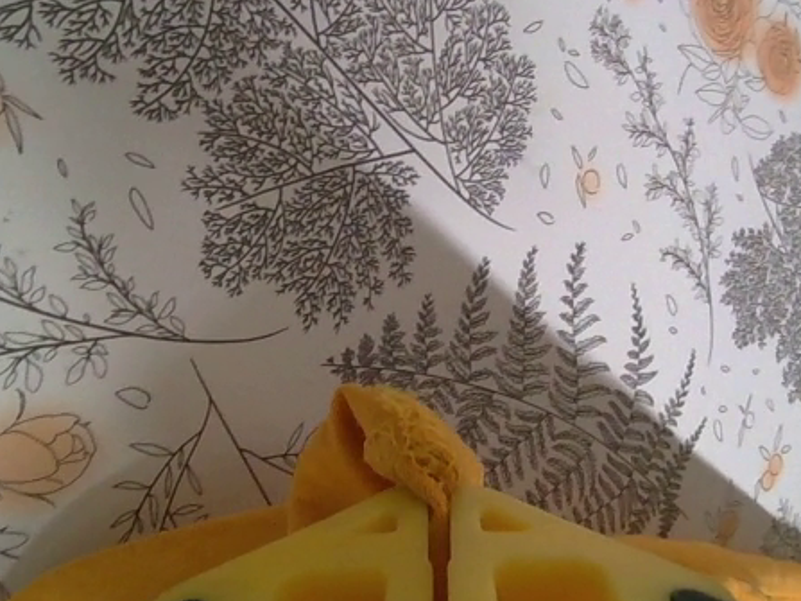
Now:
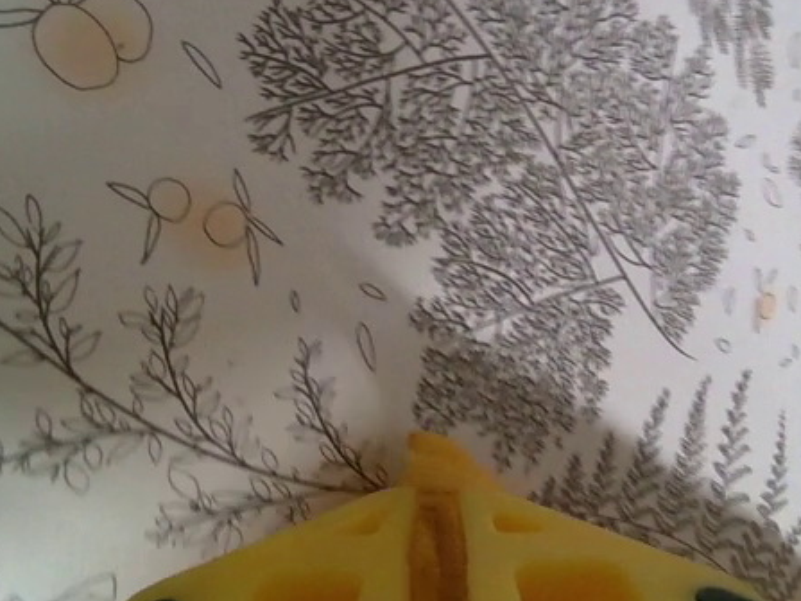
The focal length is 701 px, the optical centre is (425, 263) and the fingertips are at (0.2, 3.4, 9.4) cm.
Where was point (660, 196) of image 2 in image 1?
[441, 77]
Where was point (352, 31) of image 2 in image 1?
out of view
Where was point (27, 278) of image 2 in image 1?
out of view
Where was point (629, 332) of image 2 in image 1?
[430, 202]
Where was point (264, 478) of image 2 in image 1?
[55, 320]
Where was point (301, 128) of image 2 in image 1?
[44, 19]
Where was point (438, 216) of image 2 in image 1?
[197, 94]
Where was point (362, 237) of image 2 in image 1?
[121, 113]
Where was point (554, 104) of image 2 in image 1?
out of view
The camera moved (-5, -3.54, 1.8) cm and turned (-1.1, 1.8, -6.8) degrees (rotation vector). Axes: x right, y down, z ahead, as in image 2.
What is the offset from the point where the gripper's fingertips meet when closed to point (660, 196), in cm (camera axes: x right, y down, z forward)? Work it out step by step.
Match in image 1: (441, 77)
Lens distortion: small
Without the rotation = (441, 77) rotated by (1.1, -1.8, 6.8) degrees = (442, 65)
Parallax in x = 442 − 660 = -218 px
Pixels from centre = 442 − 425 = 17 px
Depth = (focal length × move right − pixels from centre × move ahead) ÷ parallax = (701 × (-5) − 17 × 1.8) ÷ (-218) = (-3505 − 30.6) ÷ (-218) = -3535.6 ÷ (-218) = 16.2 cm
Right of the camera = (x − centre x) × depth ÷ focal length = (660 − 425) × 16.2 ÷ 701 = 5.4 cm
Down from the camera = (y − centre y) × depth ÷ focal length = (196 − 263) × 16.2 ÷ 701 = -1.5 cm
From the fingertips = (right, down, depth) − fingertips = (5.4, -1.5, 16.2) − (0.2, 3.4, 9.4) = (5.2, -4.9, 6.8) cm
Between the fingers? no
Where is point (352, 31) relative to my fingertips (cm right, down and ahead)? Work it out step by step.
Match in image 1: out of view, so can't triangulate
Depth ≈ 11.1 cm
Right of the camera = (x − centre x) × depth ÷ focal length = (352 − 425) × 11.1 ÷ 701 = -1.2 cm
Down from the camera = (y − centre y) × depth ÷ focal length = (31 − 263) × 11.1 ÷ 701 = -3.7 cm
From the fingertips = (right, down, depth) − fingertips = (-1.2, -3.7, 11.1) − (0.2, 3.4, 9.4) = (-1.4, -7.1, 1.7) cm
Between the fingers? no
